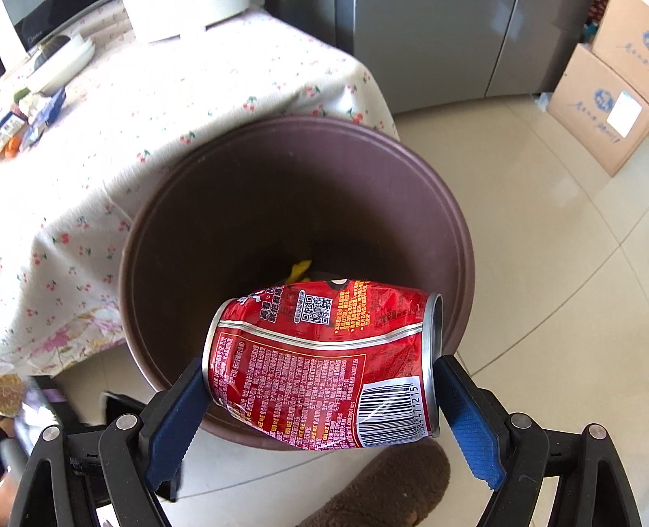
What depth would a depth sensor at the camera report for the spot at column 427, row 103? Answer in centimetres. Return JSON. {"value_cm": 48.7}
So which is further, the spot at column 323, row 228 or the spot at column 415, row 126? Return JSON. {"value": "spot at column 415, row 126"}
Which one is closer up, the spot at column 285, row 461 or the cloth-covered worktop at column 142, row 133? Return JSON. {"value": "cloth-covered worktop at column 142, row 133"}
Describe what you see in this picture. My gripper is holding a red drink can on its side above a round brown bin, next to a table covered with a floral cloth on a pale tiled floor.
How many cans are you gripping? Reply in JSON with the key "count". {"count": 1}
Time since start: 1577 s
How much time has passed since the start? 1577 seconds have passed since the start.
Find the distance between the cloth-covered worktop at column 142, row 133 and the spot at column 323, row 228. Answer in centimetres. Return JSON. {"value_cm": 22.0}
